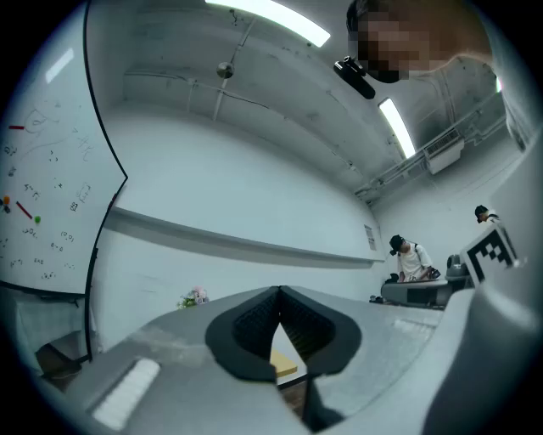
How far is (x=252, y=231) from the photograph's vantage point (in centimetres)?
104.7

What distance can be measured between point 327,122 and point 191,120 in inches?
74.60

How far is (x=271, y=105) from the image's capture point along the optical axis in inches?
55.63

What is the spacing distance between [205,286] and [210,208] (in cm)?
60.8

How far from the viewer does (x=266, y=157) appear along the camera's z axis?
1.56 meters

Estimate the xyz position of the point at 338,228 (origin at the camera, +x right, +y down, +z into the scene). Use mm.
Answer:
(895, 140, 1695)

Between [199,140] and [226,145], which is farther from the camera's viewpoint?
[226,145]

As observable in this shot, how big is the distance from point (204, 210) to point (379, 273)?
3.35m

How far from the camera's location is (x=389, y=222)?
2.40 metres

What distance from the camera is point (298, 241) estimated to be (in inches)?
48.99

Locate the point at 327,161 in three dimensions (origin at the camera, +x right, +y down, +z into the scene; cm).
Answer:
(91.8, -100.2, 200.3)

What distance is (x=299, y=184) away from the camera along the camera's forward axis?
1.65 meters

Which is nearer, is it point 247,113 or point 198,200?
point 198,200

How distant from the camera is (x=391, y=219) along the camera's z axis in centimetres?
237.5

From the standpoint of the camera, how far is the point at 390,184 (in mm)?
2262

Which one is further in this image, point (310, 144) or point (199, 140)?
point (310, 144)

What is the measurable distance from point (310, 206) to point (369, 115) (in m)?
1.72

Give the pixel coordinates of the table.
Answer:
(284, 363)
